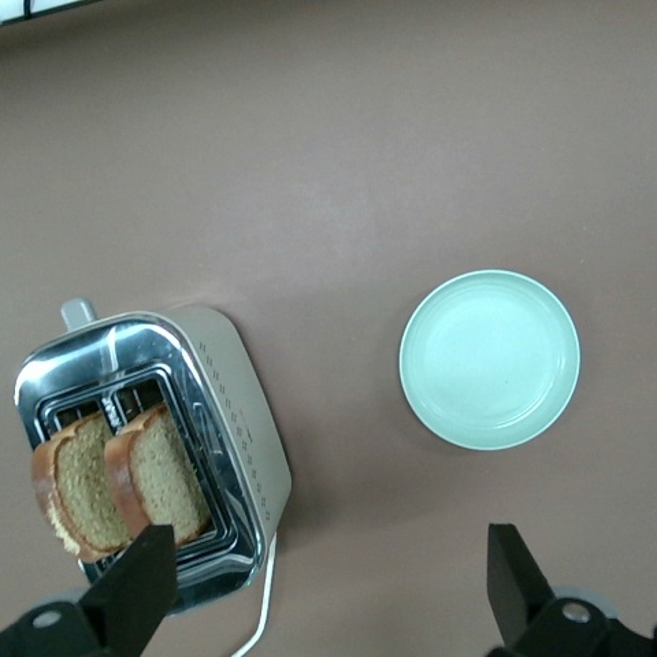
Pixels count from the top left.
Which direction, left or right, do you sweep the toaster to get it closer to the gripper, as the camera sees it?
Right.

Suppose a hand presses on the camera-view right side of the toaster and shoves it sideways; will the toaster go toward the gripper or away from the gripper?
Away from the gripper.

